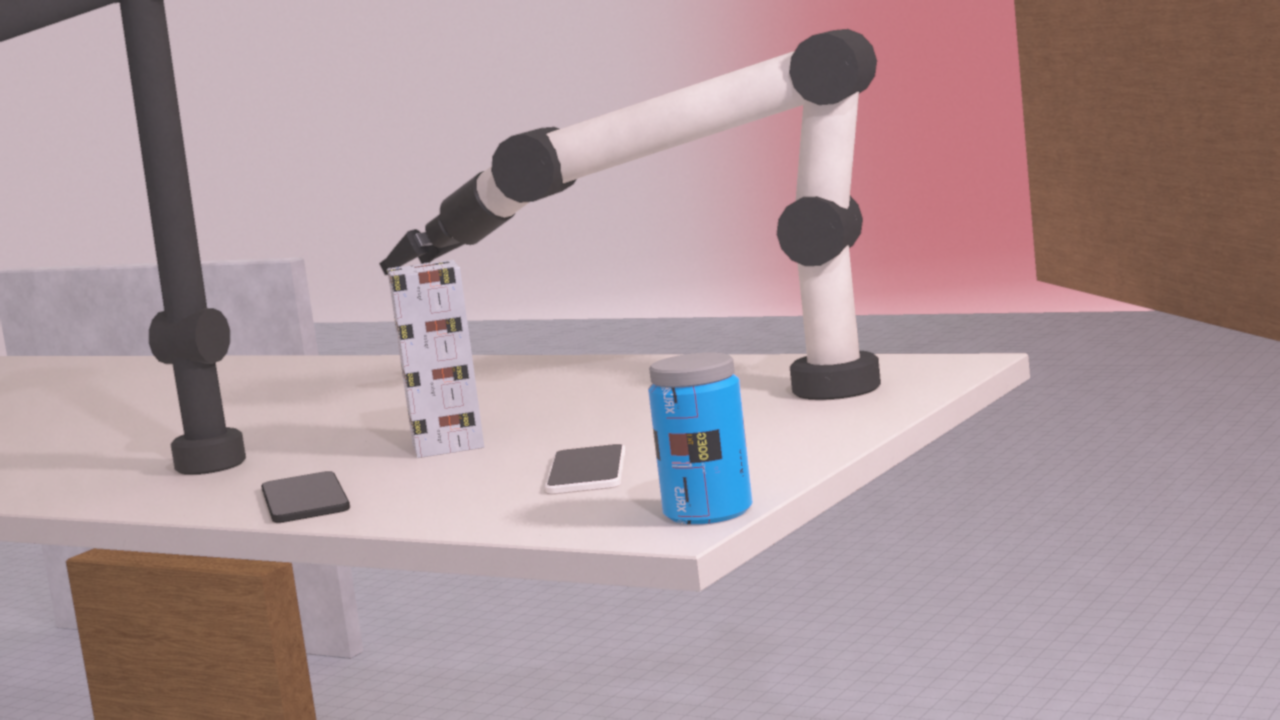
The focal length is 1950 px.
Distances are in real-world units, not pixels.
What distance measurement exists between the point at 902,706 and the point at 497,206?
55.27 inches

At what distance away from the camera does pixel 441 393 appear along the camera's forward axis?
201.1 centimetres

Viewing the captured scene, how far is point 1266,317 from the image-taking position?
5.565 metres

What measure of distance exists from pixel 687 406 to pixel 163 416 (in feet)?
3.321

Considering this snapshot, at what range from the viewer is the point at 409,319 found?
1.992m

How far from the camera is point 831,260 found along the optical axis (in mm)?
2046

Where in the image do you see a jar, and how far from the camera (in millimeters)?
(699, 438), 1625 millimeters

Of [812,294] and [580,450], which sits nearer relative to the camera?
[580,450]

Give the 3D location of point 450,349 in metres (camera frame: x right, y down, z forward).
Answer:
(-0.195, -0.011, 2.005)

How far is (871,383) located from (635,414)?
0.255 meters

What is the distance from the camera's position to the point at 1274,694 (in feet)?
9.961

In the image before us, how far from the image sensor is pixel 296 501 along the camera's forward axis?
186.1cm

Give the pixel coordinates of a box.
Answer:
[436,358]

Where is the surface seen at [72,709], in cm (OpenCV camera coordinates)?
(-106.0, 65.3, 363.9)

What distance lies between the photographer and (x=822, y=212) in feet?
6.630

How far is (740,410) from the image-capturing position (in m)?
1.647

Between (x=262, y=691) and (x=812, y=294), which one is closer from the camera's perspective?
(x=812, y=294)

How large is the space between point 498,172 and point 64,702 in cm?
204.4
